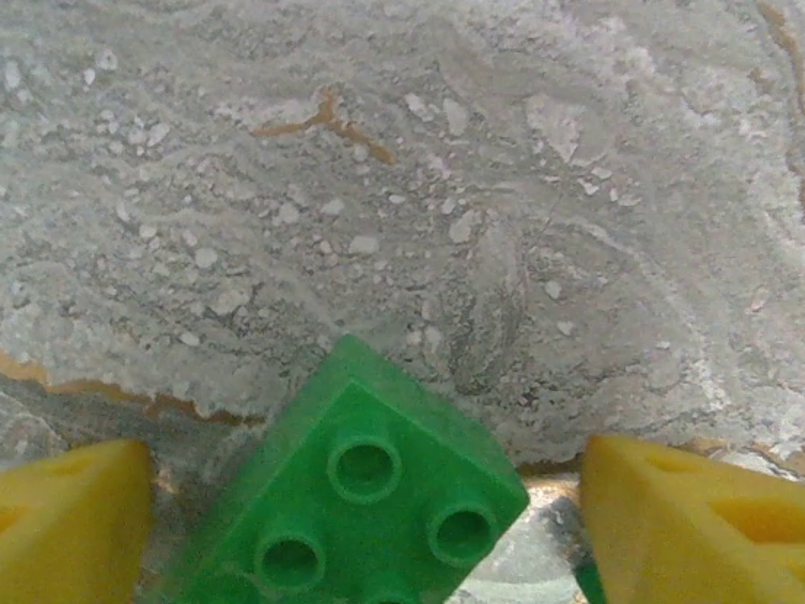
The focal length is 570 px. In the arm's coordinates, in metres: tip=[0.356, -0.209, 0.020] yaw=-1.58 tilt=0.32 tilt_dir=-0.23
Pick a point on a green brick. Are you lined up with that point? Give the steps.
Green brick: at (356, 502)
Going straight down, the gripper lands at: (363, 470)
Offset right in the picture ~ -0.003 m
Offset up in the picture ~ 0.008 m (as if seen from straight overhead; perspective puts the point's pixel below the landing spot)
Picture right, in the arm's axes = (cos(yaw), sin(yaw)) = (cos(-1.58), sin(-1.58)) = (-0.009, -1.000)
Picture up, in the arm's axes = (-sin(yaw), cos(yaw)) = (1.000, -0.009)
Move = offset right * picture right + offset up * picture up = -0.003 * (-0.009, -1.000) + 0.008 * (1.000, -0.009) = (0.008, 0.003) m
New position = tip + move = (0.356, -0.209) + (0.008, 0.003) = (0.364, -0.206) m
Length of the move = sqrt(0.008**2 + 0.003**2) = 0.009 m
Lined up (within 0.02 m)? 0.009 < 0.02, so yes
